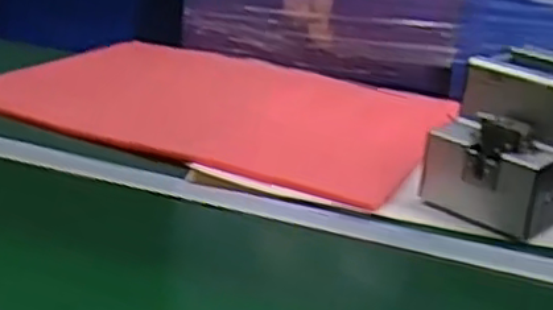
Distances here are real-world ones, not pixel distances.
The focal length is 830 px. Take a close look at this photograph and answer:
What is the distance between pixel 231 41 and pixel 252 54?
1.55 inches

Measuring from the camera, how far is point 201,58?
1246 mm

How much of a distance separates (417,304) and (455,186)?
17.34 inches

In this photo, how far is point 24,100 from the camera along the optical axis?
101.2 cm

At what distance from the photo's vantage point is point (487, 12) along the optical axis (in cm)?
115.9

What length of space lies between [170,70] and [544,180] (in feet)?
1.970

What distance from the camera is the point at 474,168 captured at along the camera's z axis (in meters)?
0.804

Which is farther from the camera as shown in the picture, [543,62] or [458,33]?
[458,33]

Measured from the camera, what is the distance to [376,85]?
4.069ft

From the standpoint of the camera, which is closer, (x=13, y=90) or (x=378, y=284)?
(x=13, y=90)

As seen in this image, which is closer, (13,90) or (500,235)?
(500,235)

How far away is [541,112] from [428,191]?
0.454 feet

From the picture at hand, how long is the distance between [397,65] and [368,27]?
0.229 ft

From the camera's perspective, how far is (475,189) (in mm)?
809

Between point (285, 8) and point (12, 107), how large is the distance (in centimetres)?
43.7

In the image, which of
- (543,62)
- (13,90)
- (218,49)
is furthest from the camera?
(218,49)

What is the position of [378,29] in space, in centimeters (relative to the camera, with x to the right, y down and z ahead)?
(14.7, -18.1, 120.2)

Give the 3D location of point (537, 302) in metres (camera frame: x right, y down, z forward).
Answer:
(0.381, 0.215, 1.195)

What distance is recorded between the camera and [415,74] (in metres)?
1.209

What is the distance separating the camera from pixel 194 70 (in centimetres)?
121.3

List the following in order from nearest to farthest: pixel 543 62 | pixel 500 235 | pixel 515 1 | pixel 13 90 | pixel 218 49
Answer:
pixel 500 235
pixel 543 62
pixel 13 90
pixel 515 1
pixel 218 49

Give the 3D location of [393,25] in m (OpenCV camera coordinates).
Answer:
(0.169, -0.186, 1.195)

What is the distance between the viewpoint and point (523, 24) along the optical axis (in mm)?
1150
